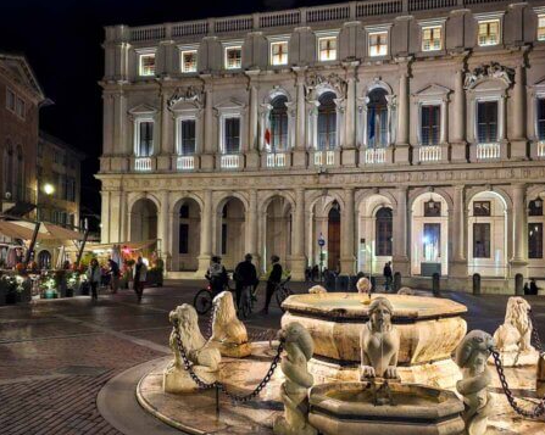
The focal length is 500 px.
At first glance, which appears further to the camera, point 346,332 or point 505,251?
point 505,251

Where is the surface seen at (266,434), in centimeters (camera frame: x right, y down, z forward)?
(-6, 229, 522)

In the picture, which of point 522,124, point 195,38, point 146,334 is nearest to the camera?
point 146,334

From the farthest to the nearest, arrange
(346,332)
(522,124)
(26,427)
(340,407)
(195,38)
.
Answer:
(195,38) > (522,124) > (346,332) > (26,427) > (340,407)

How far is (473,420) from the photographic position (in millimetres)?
4865

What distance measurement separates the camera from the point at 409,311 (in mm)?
6581

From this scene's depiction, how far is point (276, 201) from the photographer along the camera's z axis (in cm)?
3584

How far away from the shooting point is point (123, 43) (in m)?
35.7

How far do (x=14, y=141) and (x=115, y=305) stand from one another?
15926 millimetres

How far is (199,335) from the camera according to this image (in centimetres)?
751

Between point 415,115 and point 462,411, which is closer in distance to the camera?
point 462,411

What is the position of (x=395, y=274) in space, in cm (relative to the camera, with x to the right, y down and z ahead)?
(657, 306, 2631)

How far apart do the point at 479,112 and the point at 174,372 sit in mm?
26978

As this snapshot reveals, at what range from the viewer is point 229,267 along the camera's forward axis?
120 feet

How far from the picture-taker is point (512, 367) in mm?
8405

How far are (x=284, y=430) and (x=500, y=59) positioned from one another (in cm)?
2884

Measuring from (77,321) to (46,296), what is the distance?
7.67 meters

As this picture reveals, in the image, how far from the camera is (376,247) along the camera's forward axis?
32.8 metres

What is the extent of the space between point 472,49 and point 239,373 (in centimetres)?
2670

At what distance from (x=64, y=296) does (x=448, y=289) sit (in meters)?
19.2

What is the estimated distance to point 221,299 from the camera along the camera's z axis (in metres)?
9.25

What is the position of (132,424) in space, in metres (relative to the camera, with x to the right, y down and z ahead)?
(-1.59, 2.36, 5.72)
